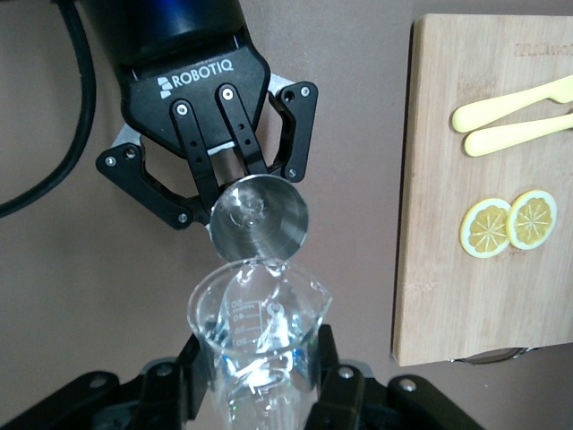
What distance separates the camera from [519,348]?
1.308 feet

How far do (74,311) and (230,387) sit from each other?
0.236 meters

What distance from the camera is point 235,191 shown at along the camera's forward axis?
6.08 inches

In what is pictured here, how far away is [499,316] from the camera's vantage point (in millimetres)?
362

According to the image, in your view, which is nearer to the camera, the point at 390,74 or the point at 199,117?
the point at 199,117

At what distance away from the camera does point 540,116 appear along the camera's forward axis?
30.3 centimetres

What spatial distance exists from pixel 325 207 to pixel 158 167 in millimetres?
147

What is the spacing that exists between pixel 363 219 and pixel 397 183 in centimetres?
4.5

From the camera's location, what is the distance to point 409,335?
34.9cm

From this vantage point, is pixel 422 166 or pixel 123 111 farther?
pixel 422 166

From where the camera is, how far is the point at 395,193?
32.3 centimetres

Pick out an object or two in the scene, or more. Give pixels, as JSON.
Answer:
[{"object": "clear glass measuring beaker", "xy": [260, 336]}]

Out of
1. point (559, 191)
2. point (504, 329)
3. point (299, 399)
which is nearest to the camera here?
point (299, 399)

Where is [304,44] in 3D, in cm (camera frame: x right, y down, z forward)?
(1.3, -13.8, 27.6)

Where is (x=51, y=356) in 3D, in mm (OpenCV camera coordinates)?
(-216, 127, 312)

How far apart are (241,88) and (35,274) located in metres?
0.262

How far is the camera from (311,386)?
0.143 metres

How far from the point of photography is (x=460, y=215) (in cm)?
32.1
